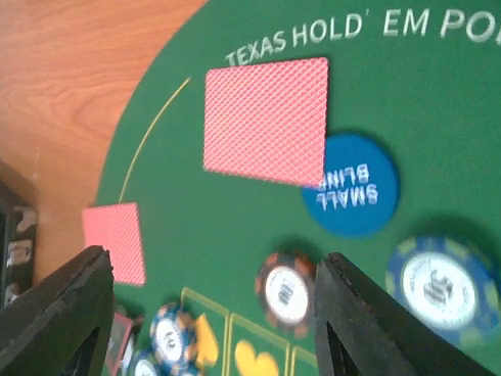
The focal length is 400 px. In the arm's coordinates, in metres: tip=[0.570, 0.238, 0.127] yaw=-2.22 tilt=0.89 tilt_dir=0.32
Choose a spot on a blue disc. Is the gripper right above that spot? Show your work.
Blue disc: at (354, 201)
Spot straight below the gripper: (401, 211)
Gap right in the picture ≈ -0.020 m
Gap up in the picture ≈ 0.002 m
Picture right, in the arm's axes = (cos(yaw), sin(yaw)) = (cos(-2.22), sin(-2.22)) = (-0.605, -0.797)
Picture up, in the arm's axes = (-sin(yaw), cos(yaw)) = (0.797, -0.605)
Move = gap right × picture right + gap up × picture up = -0.020 × (-0.605, -0.797) + 0.002 × (0.797, -0.605) = (0.014, 0.015) m
Target = tip + move = (0.570, 0.238) + (0.014, 0.015) = (0.584, 0.253) m
Length of the move = √(0.014² + 0.015²) = 0.021 m
Lined up (within 0.02 m)? 0.021 ≥ 0.02, so no
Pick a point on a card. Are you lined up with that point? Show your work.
Card: at (266, 109)
Spot straight below the gripper: (401, 211)
Gap right in the picture ≈ -0.073 m
Gap up in the picture ≈ 0.046 m
Picture right, in the arm's axes = (cos(yaw), sin(yaw)) = (cos(-2.22), sin(-2.22)) = (-0.605, -0.797)
Picture up, in the arm's axes = (-sin(yaw), cos(yaw)) = (0.797, -0.605)
Move = gap right × picture right + gap up × picture up = -0.073 × (-0.605, -0.797) + 0.046 × (0.797, -0.605) = (0.081, 0.030) m
Target = tip + move = (0.570, 0.238) + (0.081, 0.030) = (0.651, 0.268) m
Length of the move = √(0.081² + 0.030²) = 0.086 m
Lined up (within 0.02 m)? 0.086 ≥ 0.02, so no
